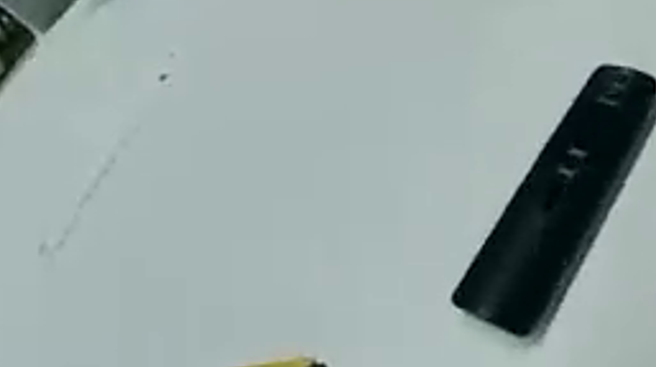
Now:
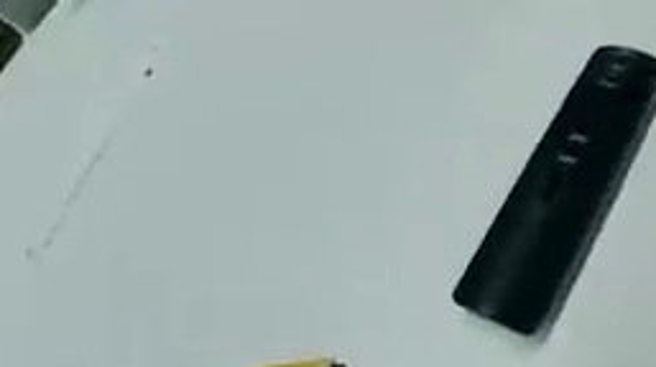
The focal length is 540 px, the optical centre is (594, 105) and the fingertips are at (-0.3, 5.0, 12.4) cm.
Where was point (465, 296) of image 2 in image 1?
[464, 299]
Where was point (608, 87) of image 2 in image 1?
[607, 104]
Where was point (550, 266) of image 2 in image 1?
[547, 270]
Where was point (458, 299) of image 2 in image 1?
[456, 302]
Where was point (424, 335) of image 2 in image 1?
[424, 336]
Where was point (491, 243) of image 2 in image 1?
[490, 250]
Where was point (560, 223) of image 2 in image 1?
[559, 231]
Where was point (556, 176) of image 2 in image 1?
[555, 188]
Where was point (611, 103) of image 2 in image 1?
[610, 119]
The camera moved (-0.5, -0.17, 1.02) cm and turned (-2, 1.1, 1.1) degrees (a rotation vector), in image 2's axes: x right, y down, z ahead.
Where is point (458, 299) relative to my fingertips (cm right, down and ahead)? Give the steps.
In image 1: (456, 302)
Lens distortion: too large to triangulate
Estimated depth ≈ 20.5 cm
Right of the camera ≈ -5.5 cm
Down from the camera ≈ 7.9 cm
Offset = (right, down, depth) - fingertips = (-5.5, 7.9, 20.5) - (-0.3, 5.0, 12.4) = (-5.2, 2.9, 8.1) cm
Between the fingers? no
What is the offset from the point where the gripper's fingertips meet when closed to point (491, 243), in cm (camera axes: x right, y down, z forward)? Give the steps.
In image 1: (490, 250)
Lens distortion: small
Without the rotation = (490, 250) rotated by (2, -1.1, -1.1) degrees = (483, 233)
Parallax in y = 233 - 243 = -10 px
Pixels from centre = 233 - 105 = 128 px
Depth = (focal length × move down - pixels from centre × move ahead) / parallax = (540 × (-0.17) - 128 × 1.02) / (-10) = (-91.8 - 130.56) / (-10) = -222.36 / (-10) = 22.2 cm
Right of the camera ≈ -4.4 cm
Down from the camera ≈ 5.9 cm
Offset = (right, down, depth) - fingertips = (-4.4, 5.9, 22.2) - (-0.3, 5.0, 12.4) = (-4.1, 0.9, 9.8) cm
Between the fingers? no
